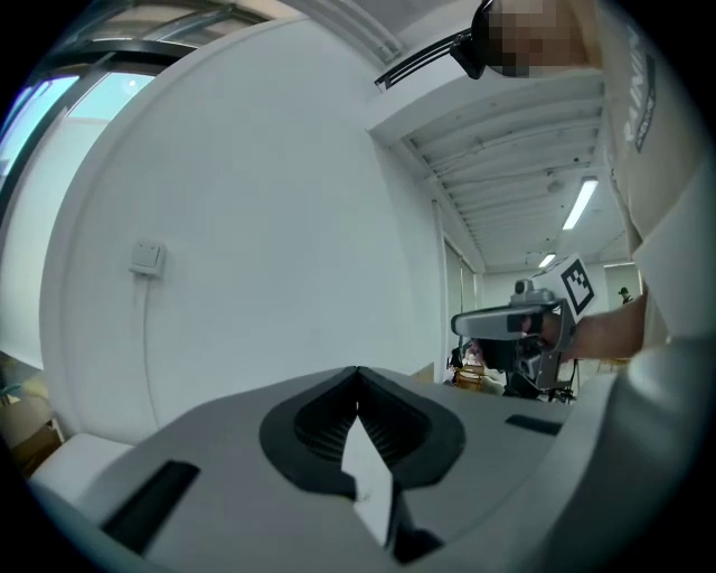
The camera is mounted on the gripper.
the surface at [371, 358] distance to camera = 77.1 centimeters
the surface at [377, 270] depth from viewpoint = 85.1 centimeters
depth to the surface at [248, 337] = 42.6 centimeters
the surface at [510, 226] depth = 214.6 centimeters
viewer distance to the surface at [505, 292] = 374.2 centimeters
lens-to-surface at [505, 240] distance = 260.2 centimeters
